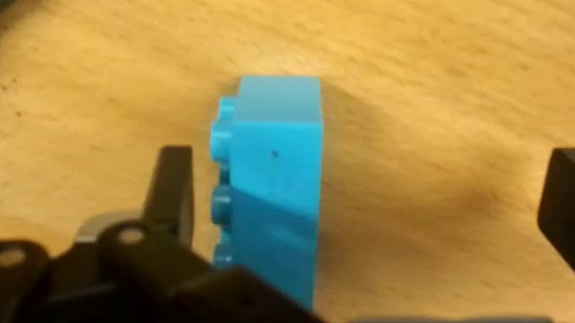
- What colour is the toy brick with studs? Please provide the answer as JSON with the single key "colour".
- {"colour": "blue"}
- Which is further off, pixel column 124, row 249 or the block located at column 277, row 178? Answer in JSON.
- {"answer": "block located at column 277, row 178"}
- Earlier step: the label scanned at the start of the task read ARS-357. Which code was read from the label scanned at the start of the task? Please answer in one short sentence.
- The code read from the label was ARS-357.
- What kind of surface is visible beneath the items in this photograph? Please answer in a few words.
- A light wood-grain surface
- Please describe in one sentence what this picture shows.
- The picture shows a blue toy building brick lying on its side on a light wooden surface, positioned between the dark jaws of a gripper.
